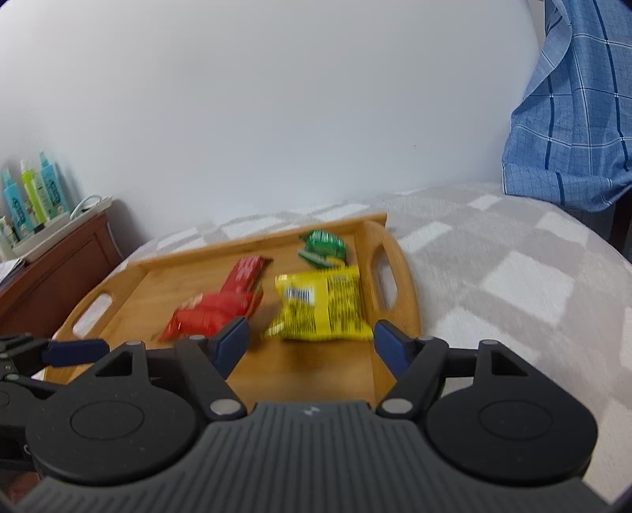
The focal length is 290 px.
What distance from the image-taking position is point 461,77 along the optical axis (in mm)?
441

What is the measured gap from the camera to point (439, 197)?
0.452 meters

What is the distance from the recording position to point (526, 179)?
385 millimetres

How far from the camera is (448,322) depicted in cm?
20.3

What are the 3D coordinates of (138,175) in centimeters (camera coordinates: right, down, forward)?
(-40.6, -17.8, 58.5)

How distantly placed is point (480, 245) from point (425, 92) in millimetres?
345

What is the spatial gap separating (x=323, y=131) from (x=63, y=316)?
61.9 cm

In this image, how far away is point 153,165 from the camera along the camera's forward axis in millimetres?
573

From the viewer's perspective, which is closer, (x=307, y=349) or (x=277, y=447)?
(x=277, y=447)

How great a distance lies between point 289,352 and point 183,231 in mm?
504

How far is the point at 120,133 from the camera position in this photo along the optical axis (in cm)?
53.7

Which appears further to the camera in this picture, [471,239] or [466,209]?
[466,209]

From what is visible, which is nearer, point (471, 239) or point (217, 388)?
point (217, 388)

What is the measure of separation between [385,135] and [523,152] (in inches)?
10.74

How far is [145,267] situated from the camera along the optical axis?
38.3 centimetres

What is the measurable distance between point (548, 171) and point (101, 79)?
0.929 metres

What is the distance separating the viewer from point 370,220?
331 millimetres

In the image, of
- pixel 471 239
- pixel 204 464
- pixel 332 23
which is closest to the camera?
pixel 204 464

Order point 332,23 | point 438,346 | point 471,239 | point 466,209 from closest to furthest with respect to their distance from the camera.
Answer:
point 438,346
point 471,239
point 466,209
point 332,23

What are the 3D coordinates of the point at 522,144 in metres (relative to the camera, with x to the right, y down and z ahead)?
(0.391, -0.199, 0.420)

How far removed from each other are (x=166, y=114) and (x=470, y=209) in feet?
1.948

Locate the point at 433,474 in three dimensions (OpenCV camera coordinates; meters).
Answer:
(0.020, 0.037, 0.035)

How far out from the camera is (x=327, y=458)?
4.2 cm
